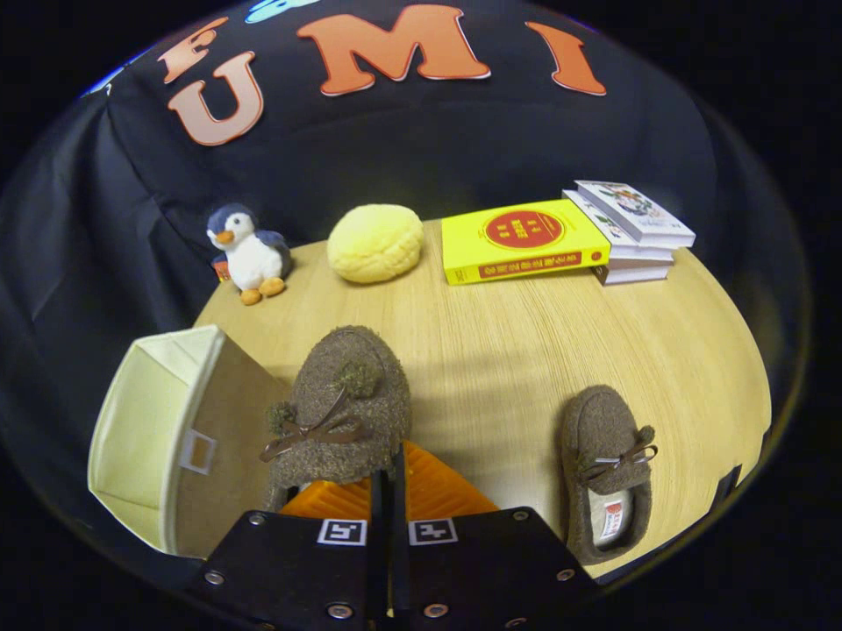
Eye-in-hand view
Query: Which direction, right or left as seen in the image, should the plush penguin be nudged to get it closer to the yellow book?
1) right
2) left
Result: 1) right
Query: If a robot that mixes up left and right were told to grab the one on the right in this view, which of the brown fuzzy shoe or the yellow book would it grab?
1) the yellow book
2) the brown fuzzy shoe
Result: 2) the brown fuzzy shoe
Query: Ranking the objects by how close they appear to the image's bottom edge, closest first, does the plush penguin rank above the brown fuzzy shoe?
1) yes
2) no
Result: 2) no
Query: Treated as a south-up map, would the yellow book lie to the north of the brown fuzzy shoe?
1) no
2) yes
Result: 1) no
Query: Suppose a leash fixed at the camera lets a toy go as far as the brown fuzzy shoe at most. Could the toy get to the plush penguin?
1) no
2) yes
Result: 1) no
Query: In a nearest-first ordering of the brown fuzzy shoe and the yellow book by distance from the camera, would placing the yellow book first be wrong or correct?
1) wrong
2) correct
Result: 1) wrong
